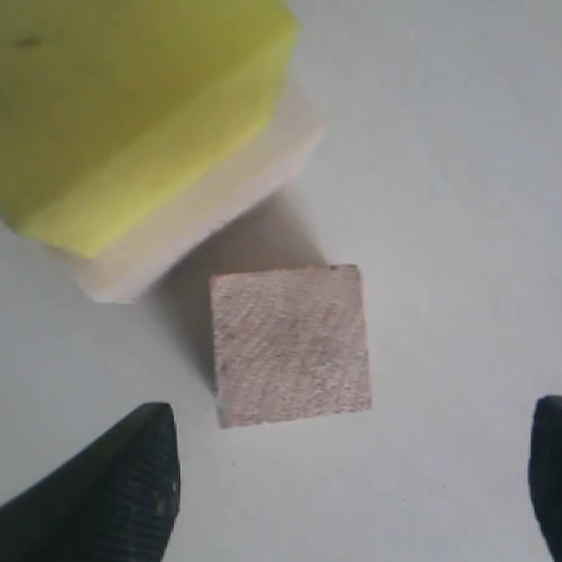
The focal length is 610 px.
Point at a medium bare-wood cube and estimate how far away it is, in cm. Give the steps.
Position in the image: (290, 326)
Edges: (283, 270), (296, 418)
Size in pixels = sqrt((296 - 283)^2 + (418 - 270)^2) = 149 px
True size: about 4.7 cm
Depth = focal length * true size / size in pixels = 610 * 4.7 / 149 = 19.2 cm
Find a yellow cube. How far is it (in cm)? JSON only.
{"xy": [93, 106], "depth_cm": 10.4}
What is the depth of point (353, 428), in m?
0.248
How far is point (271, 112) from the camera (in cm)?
15.6
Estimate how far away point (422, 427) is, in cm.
25.3
